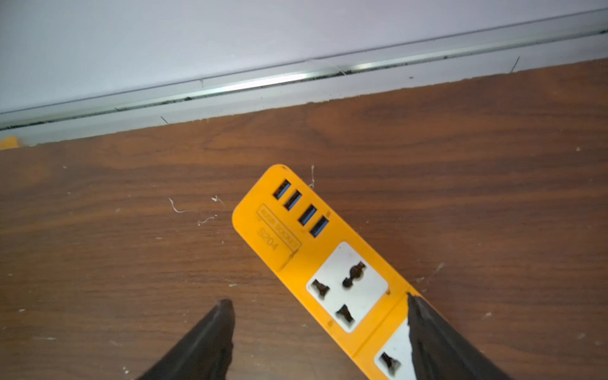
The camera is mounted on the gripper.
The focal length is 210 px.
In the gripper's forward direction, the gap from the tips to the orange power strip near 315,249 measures 0.03 m.
